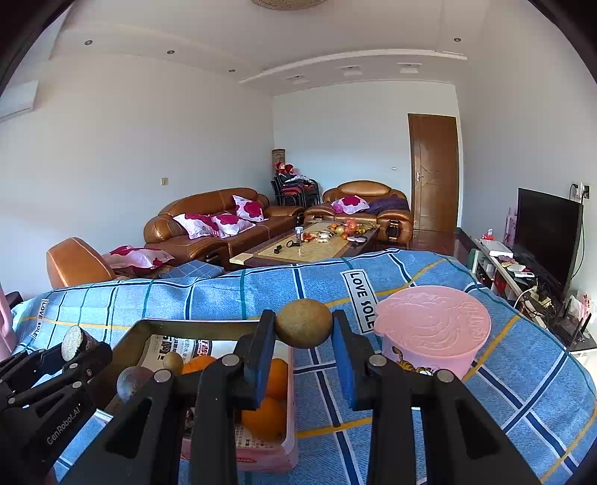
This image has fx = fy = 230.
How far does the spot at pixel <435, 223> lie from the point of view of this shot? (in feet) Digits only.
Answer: 11.8
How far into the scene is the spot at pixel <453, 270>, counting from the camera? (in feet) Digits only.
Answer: 0.9
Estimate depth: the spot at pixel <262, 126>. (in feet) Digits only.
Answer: 12.5
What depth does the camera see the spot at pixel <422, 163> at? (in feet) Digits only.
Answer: 11.0
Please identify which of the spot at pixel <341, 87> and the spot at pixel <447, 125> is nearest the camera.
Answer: spot at pixel <447, 125>
